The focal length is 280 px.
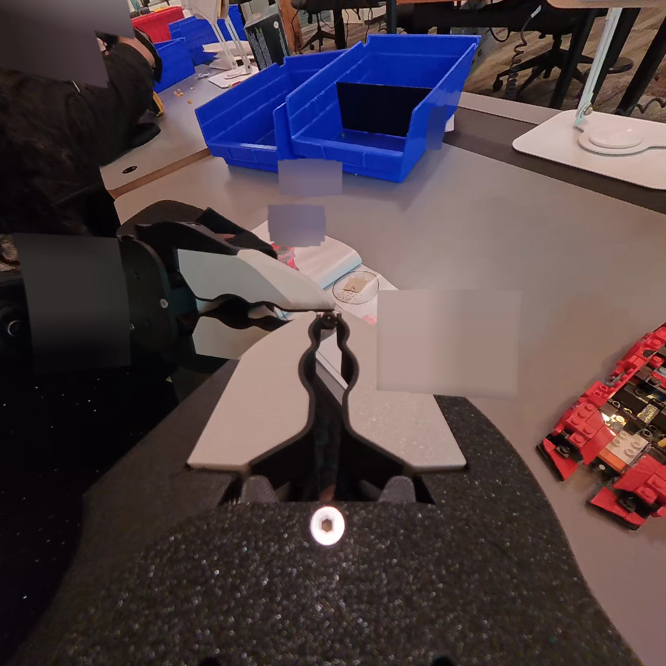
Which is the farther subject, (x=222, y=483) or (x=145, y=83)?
(x=145, y=83)

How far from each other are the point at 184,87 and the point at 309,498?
1.461 m

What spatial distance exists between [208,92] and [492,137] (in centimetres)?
98.0

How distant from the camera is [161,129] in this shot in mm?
809

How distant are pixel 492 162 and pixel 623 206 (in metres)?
0.185

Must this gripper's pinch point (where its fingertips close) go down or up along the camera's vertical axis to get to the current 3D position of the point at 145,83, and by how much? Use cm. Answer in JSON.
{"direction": "up", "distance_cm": 57.9}

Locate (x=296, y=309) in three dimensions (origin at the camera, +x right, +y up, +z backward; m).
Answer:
(-0.019, 0.012, -0.142)

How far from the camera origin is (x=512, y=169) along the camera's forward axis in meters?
0.422

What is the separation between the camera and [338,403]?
0.820 ft

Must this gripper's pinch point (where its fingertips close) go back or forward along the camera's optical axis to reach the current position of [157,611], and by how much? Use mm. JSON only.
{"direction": "back", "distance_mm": 103}

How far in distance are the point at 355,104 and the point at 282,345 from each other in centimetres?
59.8

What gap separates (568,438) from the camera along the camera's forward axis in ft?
0.644

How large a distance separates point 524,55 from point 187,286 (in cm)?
357.7

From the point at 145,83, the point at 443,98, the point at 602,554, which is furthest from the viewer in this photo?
the point at 145,83

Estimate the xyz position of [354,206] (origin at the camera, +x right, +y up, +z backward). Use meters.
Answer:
(0.034, 0.197, -0.438)

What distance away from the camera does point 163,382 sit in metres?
0.299

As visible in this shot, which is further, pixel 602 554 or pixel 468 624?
pixel 602 554

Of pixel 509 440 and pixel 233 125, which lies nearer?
pixel 509 440

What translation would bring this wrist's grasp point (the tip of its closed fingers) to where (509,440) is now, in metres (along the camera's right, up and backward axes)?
(0.140, -0.094, -0.076)

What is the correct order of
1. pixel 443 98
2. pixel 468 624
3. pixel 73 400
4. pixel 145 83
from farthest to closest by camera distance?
pixel 145 83, pixel 443 98, pixel 73 400, pixel 468 624

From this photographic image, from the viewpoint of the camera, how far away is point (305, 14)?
392.6 centimetres

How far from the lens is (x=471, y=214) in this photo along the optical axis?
0.379 metres

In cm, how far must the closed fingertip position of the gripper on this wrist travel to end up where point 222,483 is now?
9.6

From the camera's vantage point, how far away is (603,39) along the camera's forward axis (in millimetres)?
366

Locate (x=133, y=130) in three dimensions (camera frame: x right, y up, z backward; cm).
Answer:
(-52.4, 53.2, -73.3)

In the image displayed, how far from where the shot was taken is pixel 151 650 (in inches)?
1.47

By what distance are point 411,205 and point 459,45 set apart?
0.326m
